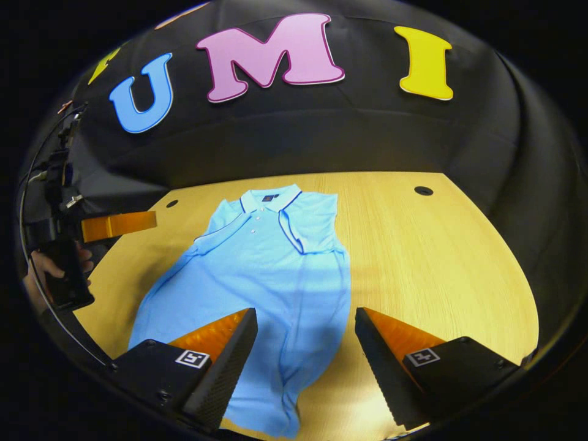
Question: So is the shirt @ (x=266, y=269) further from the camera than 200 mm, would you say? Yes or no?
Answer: Yes.

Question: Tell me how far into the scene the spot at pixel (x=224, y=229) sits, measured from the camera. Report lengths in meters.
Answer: About 0.438 m.

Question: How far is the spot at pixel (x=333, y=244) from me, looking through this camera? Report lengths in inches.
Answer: It's 13.4 in away.

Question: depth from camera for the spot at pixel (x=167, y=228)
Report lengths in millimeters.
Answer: Approximately 521 mm.

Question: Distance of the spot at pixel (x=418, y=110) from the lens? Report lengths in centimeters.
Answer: Estimated at 38.3 cm.

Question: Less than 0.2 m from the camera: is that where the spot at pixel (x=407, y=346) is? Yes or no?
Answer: Yes.

